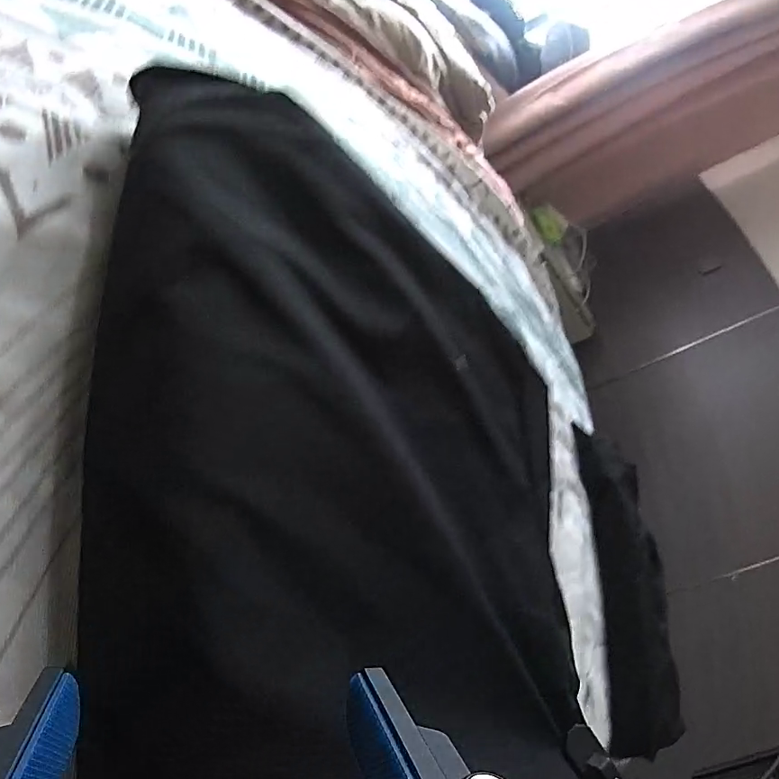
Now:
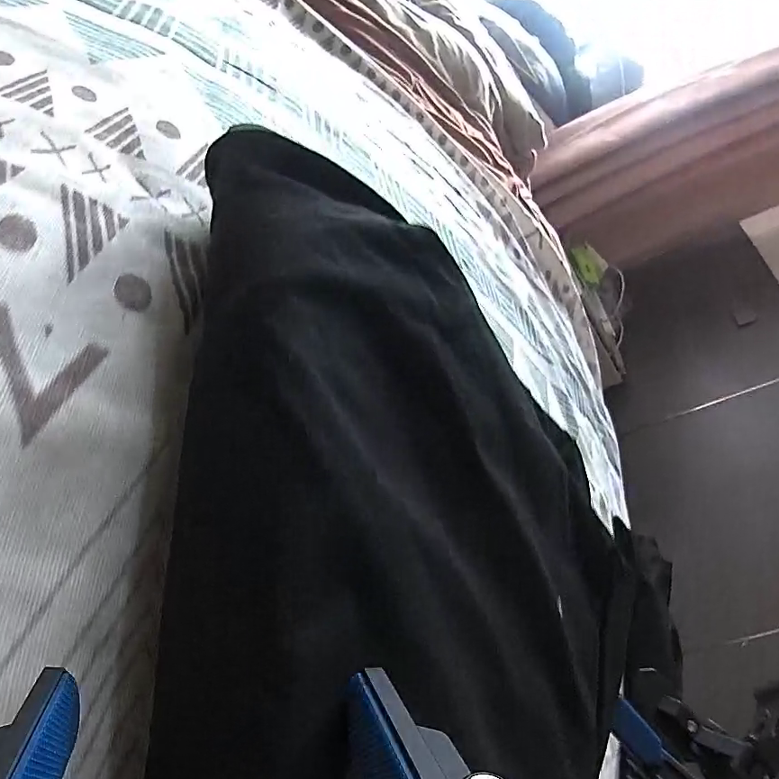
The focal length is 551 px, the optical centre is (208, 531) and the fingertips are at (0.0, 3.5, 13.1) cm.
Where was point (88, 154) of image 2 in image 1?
[62, 94]
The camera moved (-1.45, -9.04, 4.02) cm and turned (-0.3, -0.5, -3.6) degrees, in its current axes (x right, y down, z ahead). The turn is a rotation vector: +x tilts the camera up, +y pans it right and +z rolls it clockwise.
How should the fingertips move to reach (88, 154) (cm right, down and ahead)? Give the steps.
In image 1: (62, 94)
Lens distortion: too large to triangulate
Depth ≈ 18.0 cm
Right of the camera ≈ -4.8 cm
Down from the camera ≈ -15.2 cm
Offset = (right, down, depth) - fingertips = (-4.8, -15.2, 18.0) - (0.0, 3.5, 13.1) = (-4.8, -18.7, 4.9) cm
Would the fingertips close on that exact spot? no
